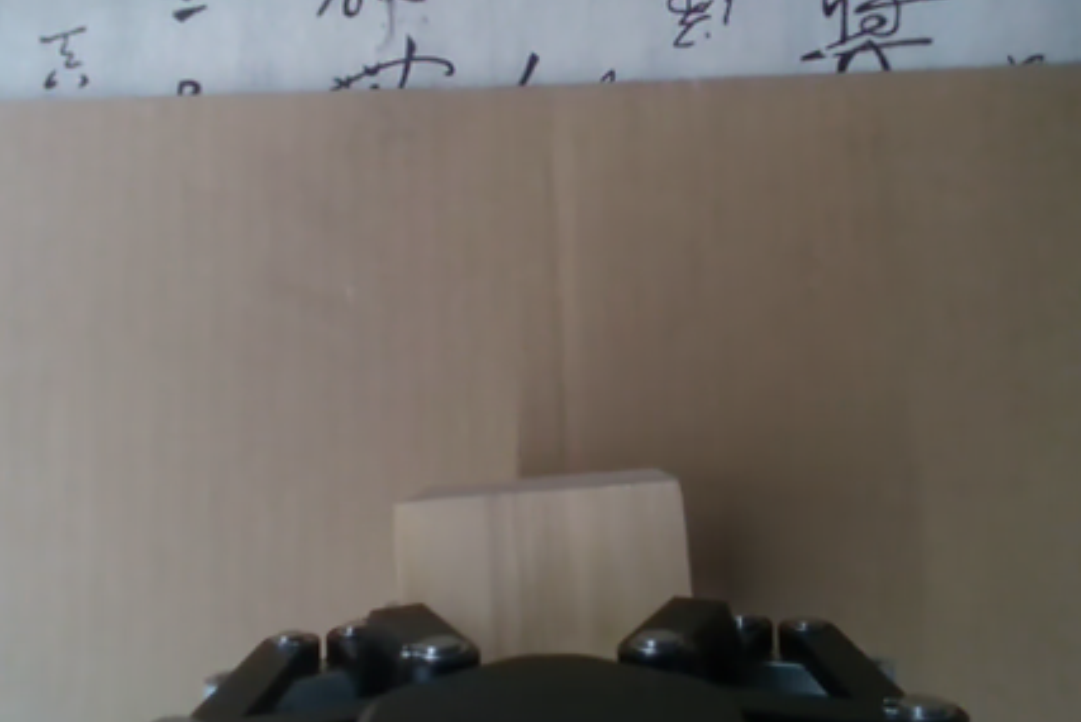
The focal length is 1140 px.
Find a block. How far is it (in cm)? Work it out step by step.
Position in the image: (540, 543)
Endpoints: (397, 578), (687, 558)
Size in the image = √((687 - 397)² + (578 - 558)²) = 291 px
Real size ≈ 4.8 cm
Distance = focal length · real size / size in the image = 1140 · 4.8 / 291 = 18.8 cm
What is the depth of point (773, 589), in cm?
31.0
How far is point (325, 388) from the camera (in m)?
0.316
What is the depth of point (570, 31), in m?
0.335
